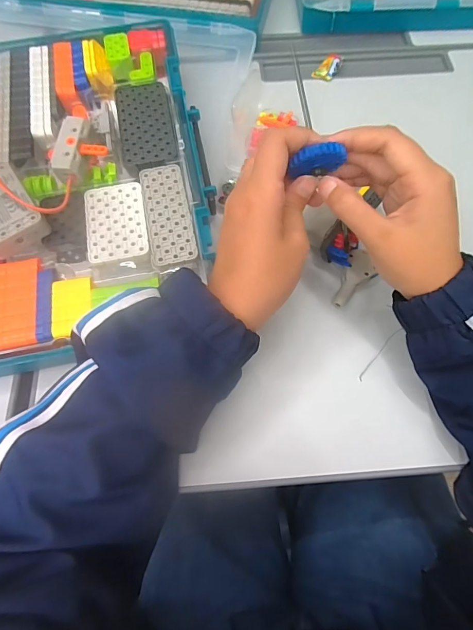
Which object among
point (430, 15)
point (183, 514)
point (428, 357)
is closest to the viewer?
point (428, 357)

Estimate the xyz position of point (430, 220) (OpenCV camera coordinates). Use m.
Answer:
(0.121, -0.059, 0.225)

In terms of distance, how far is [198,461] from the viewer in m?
0.29

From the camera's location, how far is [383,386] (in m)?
0.31

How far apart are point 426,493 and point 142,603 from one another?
31.8cm

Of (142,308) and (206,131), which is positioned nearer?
(142,308)

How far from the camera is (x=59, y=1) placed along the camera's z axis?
0.47 metres

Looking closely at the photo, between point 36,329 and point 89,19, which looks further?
point 89,19

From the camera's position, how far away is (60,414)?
0.769ft

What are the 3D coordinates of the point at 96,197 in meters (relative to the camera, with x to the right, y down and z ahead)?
(-0.124, -0.105, 0.333)

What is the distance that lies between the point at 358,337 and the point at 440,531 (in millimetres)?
239

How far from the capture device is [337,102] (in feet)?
1.53

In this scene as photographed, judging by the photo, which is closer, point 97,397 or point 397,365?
point 97,397

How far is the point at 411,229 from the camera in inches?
8.99

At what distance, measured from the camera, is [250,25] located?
0.45m

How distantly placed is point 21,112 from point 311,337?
353mm

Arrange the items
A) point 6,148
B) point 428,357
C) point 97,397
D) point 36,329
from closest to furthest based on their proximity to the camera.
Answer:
1. point 97,397
2. point 428,357
3. point 36,329
4. point 6,148

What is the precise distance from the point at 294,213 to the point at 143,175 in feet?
0.53

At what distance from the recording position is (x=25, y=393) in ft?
1.04

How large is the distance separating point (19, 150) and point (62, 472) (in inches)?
11.78

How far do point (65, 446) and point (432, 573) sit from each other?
0.993 ft

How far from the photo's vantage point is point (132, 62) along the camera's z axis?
39.9 cm

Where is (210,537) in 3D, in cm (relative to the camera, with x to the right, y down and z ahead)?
(-2.7, 23.8, 40.0)
